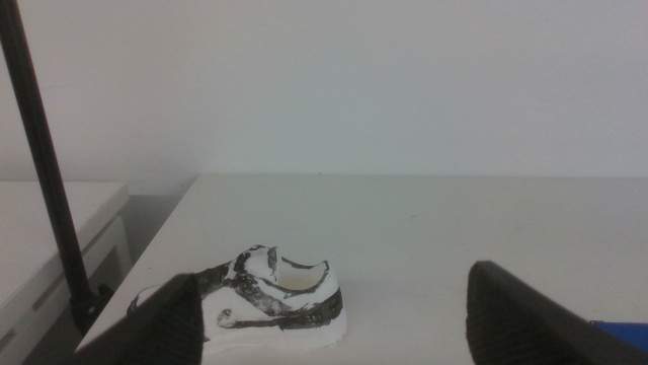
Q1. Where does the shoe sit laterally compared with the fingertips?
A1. For the shoe: 1.7 inches left.

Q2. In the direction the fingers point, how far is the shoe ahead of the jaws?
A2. The shoe is 7.7 inches ahead.

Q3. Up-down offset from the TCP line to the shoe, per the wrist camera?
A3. About 5.7 inches down.

